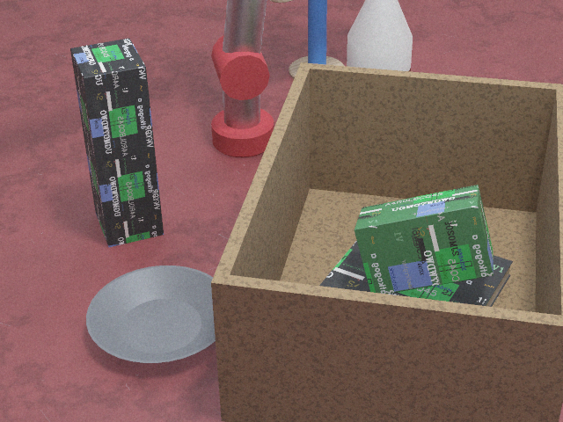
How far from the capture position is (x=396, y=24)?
1.143m

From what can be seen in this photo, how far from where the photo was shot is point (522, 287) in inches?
42.97

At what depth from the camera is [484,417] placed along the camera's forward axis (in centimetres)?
87.3

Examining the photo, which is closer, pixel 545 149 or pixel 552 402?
pixel 552 402

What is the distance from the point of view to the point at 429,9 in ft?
5.474

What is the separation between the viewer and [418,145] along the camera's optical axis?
118.0cm

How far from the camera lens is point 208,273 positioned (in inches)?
44.20

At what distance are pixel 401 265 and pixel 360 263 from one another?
0.312 ft

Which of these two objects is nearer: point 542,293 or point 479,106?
point 542,293

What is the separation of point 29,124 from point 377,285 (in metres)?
0.611

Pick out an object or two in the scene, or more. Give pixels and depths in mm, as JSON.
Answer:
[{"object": "plate", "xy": [154, 315], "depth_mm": 1063}]

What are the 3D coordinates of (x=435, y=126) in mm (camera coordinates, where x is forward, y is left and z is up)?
(1160, -178, 98)

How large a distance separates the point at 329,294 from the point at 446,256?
0.677ft

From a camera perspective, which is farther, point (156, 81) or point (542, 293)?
point (156, 81)

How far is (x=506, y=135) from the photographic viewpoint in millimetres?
1149

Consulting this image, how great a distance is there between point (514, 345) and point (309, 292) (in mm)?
172

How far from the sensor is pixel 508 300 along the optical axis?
1074 mm

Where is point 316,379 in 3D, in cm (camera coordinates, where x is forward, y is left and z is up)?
(88.8, -3.1, -14.9)
